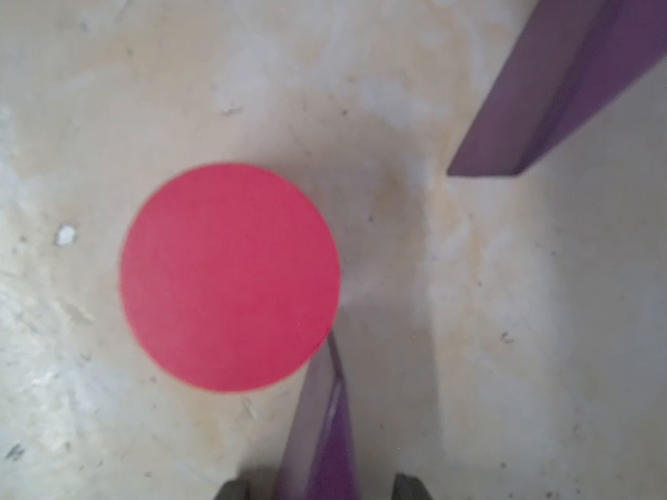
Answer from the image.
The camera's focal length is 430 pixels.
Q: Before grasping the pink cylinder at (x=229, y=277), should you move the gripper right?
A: no
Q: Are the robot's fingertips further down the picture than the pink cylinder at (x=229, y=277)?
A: yes
